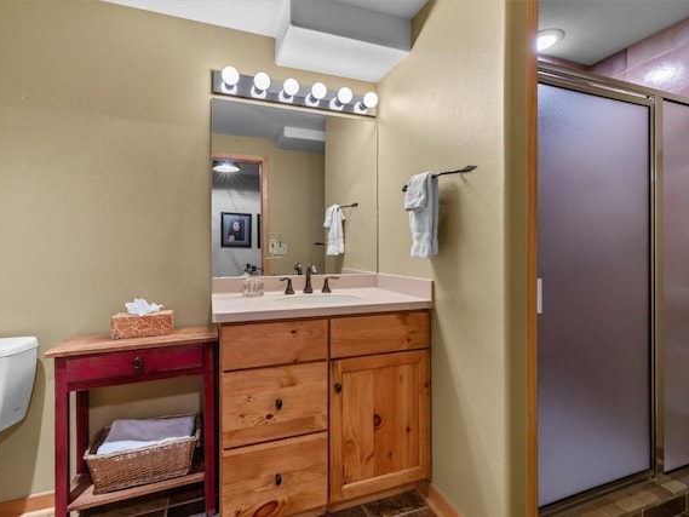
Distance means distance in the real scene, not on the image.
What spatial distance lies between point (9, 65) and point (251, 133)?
105cm

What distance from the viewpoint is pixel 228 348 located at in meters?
1.31

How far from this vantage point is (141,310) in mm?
1559

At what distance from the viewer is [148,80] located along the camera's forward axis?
1.71 m

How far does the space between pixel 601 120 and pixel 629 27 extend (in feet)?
2.74

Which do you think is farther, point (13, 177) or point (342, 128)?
point (342, 128)

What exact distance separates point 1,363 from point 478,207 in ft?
6.47

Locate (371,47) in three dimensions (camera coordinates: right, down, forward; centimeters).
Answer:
(14, -107, 177)

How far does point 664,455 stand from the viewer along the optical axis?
1.74m

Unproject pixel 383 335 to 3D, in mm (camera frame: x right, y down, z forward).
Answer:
(171, 343, 1538)

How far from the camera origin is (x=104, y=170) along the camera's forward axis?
65.1 inches

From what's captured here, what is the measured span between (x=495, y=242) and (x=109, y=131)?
1.81 meters

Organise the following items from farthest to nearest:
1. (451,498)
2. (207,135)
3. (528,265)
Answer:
(207,135) > (451,498) > (528,265)

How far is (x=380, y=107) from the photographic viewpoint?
6.95 ft

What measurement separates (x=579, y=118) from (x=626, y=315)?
0.95 m

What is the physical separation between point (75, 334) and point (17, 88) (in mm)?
1129

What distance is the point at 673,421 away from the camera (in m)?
1.78

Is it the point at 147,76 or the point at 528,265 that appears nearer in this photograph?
the point at 528,265

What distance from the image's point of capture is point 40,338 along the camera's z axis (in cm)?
157

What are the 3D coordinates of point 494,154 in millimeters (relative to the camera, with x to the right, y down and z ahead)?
(547, -380, 1271)

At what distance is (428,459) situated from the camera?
1.62 meters

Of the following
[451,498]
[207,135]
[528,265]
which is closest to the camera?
[528,265]
